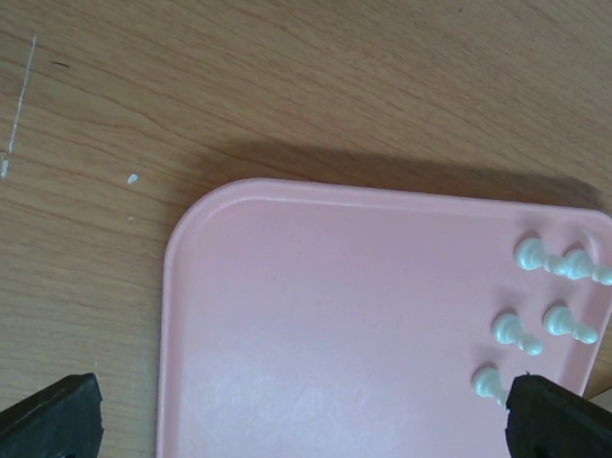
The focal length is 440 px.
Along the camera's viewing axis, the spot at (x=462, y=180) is 7.7 in out.
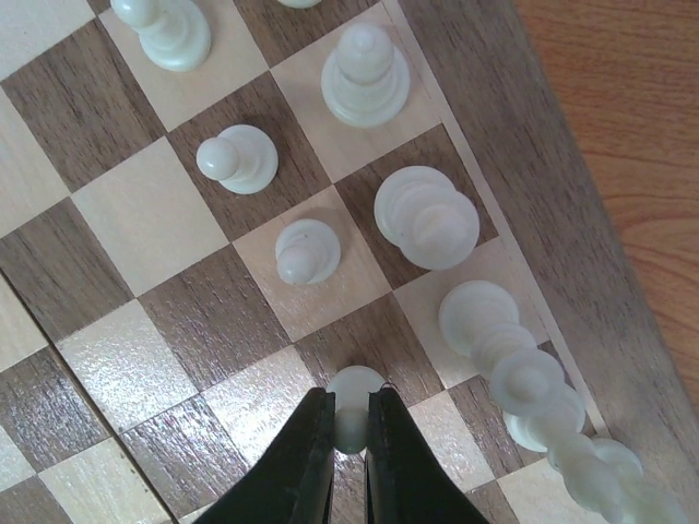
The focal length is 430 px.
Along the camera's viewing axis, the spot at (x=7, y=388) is 4.7 in out.
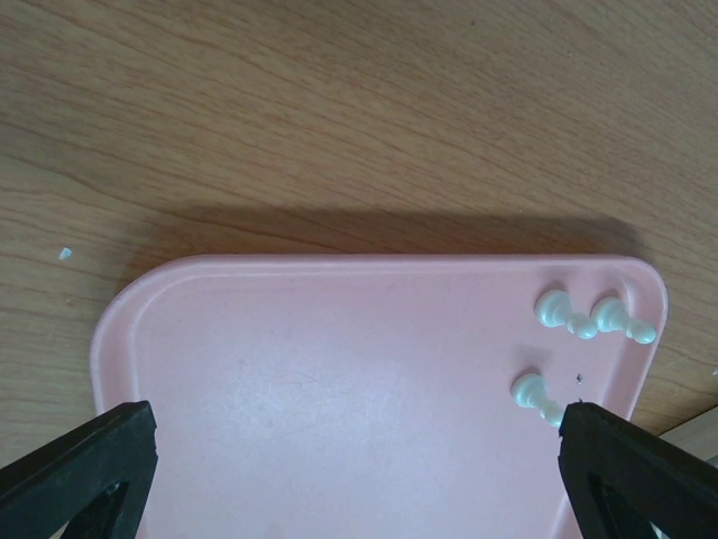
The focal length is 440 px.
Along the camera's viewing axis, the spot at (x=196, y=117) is 4.9 in out.
